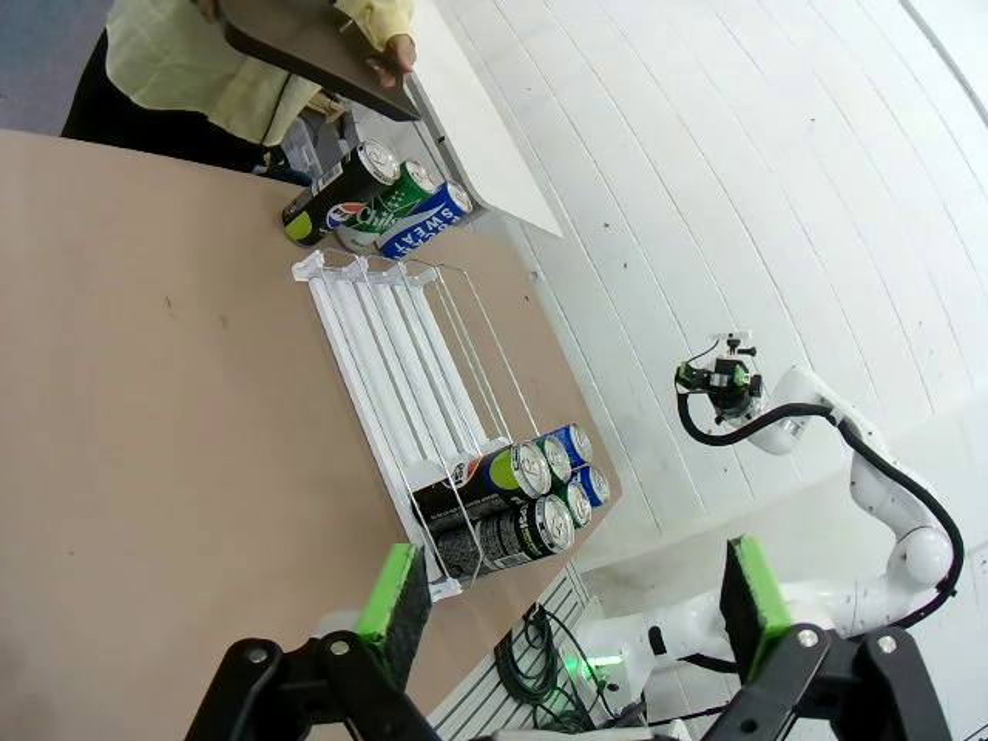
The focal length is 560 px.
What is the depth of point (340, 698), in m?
0.086
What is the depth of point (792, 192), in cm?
166.3
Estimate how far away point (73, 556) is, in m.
0.268
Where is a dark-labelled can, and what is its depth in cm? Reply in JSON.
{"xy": [536, 531], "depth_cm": 48.8}
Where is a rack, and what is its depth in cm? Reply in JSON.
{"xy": [378, 304], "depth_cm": 66.3}
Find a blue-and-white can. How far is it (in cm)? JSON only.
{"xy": [448, 204], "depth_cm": 67.6}
